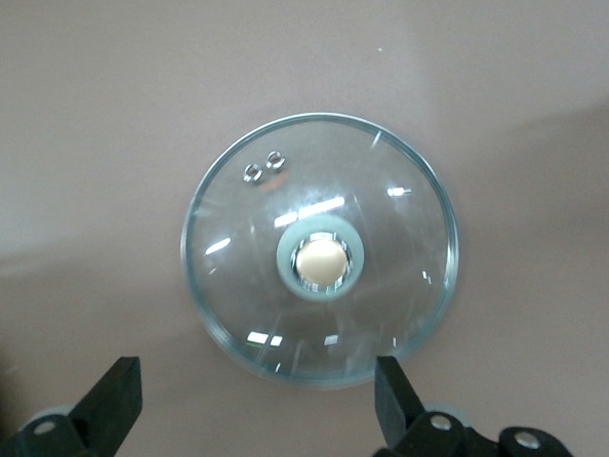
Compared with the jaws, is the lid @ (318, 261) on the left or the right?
Horizontally, the lid @ (318, 261) is offset from the gripper to the right.
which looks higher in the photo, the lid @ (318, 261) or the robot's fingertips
The lid @ (318, 261) is higher in the photo.
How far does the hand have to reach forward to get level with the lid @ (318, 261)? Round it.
The approach depth from the fingertips to the lid @ (318, 261) is about 0.15m.
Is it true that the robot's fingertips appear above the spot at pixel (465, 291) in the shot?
No.
